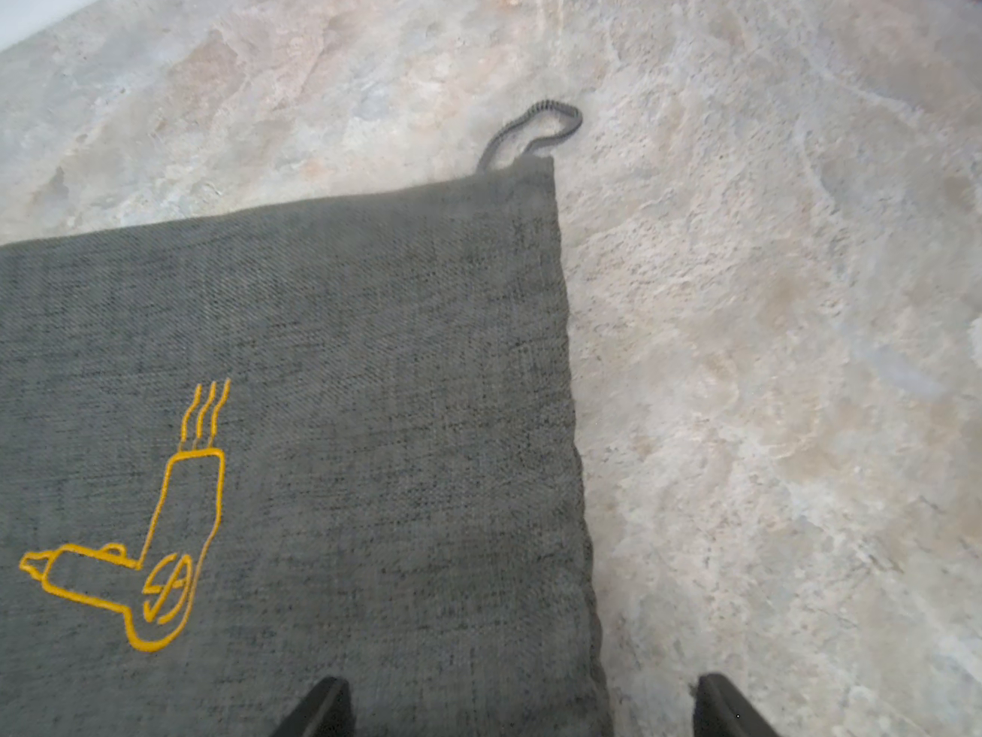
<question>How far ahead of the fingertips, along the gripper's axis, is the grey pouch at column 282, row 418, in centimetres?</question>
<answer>6.4</answer>
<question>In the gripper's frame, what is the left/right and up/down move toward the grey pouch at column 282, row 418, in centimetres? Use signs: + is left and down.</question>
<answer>(6.9, -2.1)</answer>
